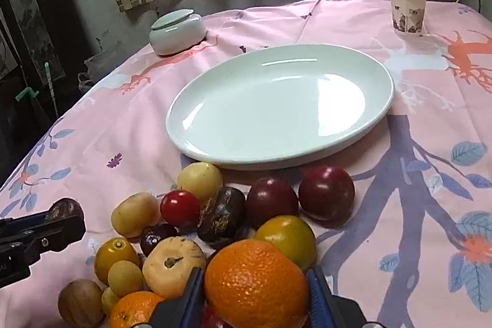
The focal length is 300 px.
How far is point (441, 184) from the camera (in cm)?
20.9
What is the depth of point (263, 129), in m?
0.308
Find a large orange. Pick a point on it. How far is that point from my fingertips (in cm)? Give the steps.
Where the fingertips would meet: at (261, 282), depth ≈ 12.9 cm
Large orange: at (252, 286), depth ≈ 10.6 cm
Forward = object depth - fingertip depth = 10.6 - 12.9 = -2.3 cm
Right of the fingertips ≈ -0.3 cm
Down from the fingertips ≈ -0.5 cm
Total distance = sqrt(forward^2 + right^2 + down^2) = sqrt((-2.3)^2 + (-0.3)^2 + (-0.5)^2) = 2.4 cm
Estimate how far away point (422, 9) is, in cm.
37.5
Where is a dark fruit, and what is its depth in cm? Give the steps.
Location: (328, 192)
Edge pixels: (299, 190), (354, 196)
Span in pixels = sqrt((354 - 299)^2 + (196 - 190)^2) = 55 px
Physical span ≈ 4.0 cm
Distance = focal length * physical span / span in pixels = 300 * 4.0 / 55 = 21.8 cm
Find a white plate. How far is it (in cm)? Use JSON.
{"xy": [282, 105], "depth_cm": 33.3}
